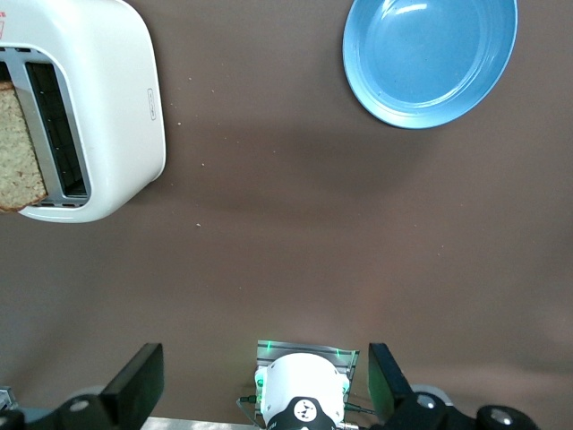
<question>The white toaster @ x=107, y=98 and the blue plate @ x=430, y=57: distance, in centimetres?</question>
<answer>~37.2 centimetres</answer>
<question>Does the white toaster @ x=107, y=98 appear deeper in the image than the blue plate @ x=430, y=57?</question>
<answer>No</answer>
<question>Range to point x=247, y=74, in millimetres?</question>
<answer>The depth is 450 millimetres.</answer>
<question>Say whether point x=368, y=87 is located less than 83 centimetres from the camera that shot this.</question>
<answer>Yes</answer>
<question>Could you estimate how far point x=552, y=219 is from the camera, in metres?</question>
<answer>Around 0.527 metres.</answer>
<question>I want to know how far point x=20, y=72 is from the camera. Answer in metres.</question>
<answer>About 0.307 metres.</answer>
